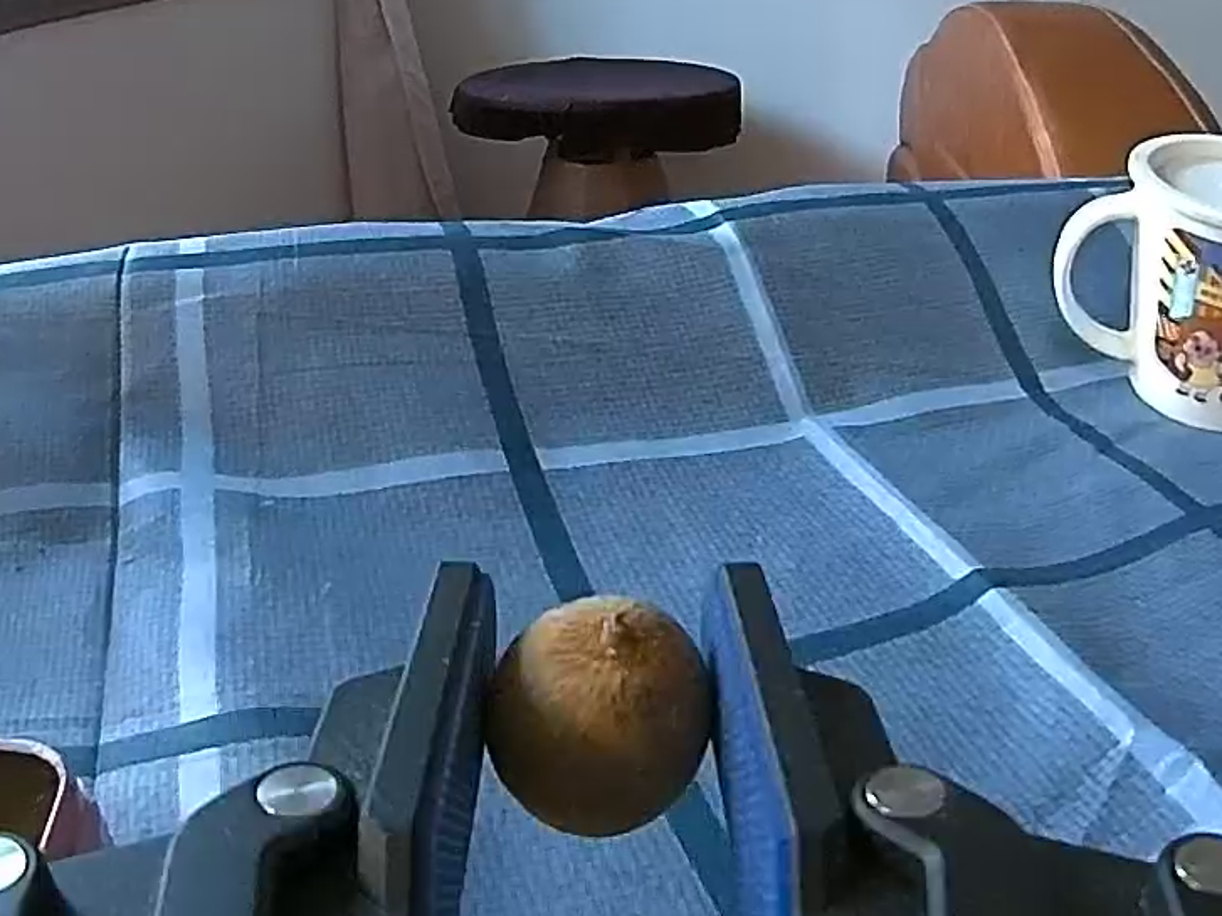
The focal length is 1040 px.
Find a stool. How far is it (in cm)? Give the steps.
Pixel: (609, 120)
Edge pixels: (486, 138), (735, 138)
Span in the image = 735 - 486 = 249 px
Real span ~ 51.2 cm
Depth = focal length * real span / span in the image = 1040 * 51.2 / 249 = 213.8 cm
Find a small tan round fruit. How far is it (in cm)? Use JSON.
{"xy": [599, 705], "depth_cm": 10.1}
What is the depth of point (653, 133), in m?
2.06
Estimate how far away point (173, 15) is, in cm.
175.8
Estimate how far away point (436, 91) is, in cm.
262.8
